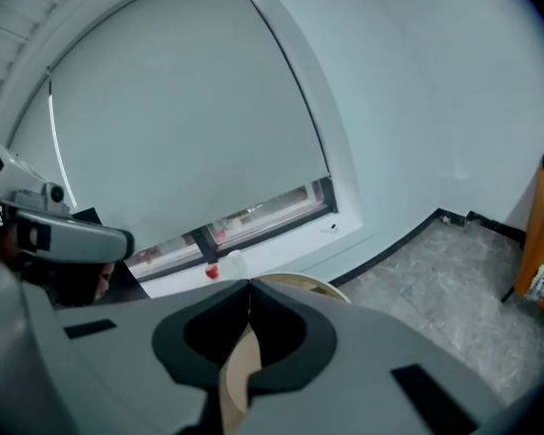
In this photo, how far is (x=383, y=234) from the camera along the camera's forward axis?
2.878 feet

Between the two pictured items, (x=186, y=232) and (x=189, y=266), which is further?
(x=189, y=266)

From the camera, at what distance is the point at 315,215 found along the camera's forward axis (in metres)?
1.054

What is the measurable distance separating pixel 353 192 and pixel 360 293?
616 mm

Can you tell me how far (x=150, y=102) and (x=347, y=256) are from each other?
1.428 metres

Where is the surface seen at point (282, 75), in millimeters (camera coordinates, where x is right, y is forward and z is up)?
(79, 654, 791)

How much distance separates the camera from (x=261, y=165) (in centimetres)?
78.6

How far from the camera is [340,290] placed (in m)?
0.928

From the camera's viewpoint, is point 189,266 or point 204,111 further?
point 189,266

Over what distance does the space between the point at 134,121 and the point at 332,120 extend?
1072 mm

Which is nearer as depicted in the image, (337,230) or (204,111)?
(204,111)

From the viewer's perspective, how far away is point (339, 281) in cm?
92.7

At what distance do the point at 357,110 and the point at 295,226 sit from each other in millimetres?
770

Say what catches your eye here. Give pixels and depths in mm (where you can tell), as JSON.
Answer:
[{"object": "narrow window", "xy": [234, 224]}, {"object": "drawn blind", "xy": [174, 122], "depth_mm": 609}]

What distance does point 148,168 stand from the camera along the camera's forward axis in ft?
2.125

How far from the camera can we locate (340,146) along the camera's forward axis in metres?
0.715

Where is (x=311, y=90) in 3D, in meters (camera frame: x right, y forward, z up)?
(0.231, 0.665, 0.682)

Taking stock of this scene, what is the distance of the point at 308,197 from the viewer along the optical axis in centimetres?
122.7
